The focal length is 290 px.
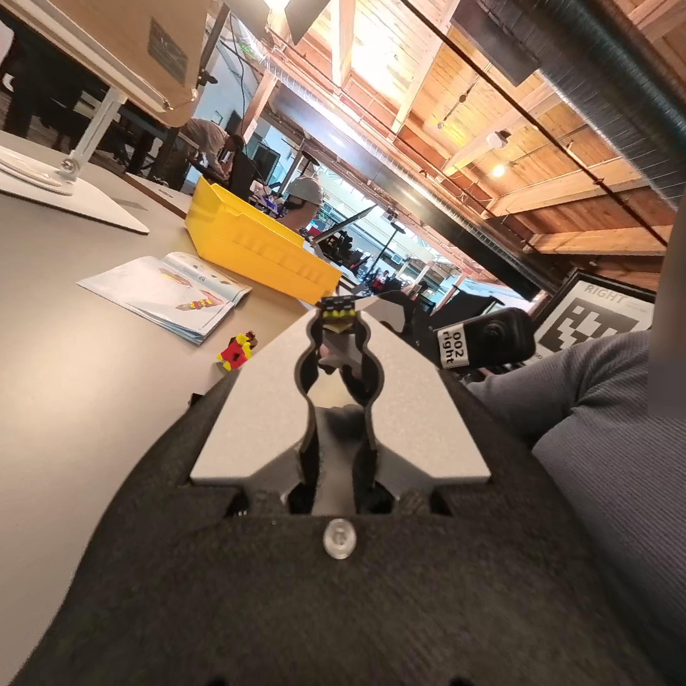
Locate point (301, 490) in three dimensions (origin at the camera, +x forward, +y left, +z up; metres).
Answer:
(0.188, 0.027, -0.096)

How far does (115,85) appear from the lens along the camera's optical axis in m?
0.350

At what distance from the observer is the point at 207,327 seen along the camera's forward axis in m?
0.279

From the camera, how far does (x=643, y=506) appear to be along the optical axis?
22.6cm

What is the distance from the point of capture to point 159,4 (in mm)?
369

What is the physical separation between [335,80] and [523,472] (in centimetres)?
658.1

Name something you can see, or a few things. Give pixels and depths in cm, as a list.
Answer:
- grey table (74,389): 15.4 cm

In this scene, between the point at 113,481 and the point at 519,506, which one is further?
the point at 113,481

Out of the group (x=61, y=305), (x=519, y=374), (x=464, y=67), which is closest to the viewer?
(x=61, y=305)

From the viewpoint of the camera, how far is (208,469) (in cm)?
6.5

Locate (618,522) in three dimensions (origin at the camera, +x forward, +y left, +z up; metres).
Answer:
(0.233, -0.223, -0.145)

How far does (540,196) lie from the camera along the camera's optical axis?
4.395 m

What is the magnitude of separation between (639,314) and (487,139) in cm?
415.6

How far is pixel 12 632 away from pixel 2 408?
0.090m

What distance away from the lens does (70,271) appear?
24.1cm

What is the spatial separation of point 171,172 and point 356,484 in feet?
12.652

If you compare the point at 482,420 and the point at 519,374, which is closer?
the point at 482,420

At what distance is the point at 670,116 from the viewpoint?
186.0 centimetres
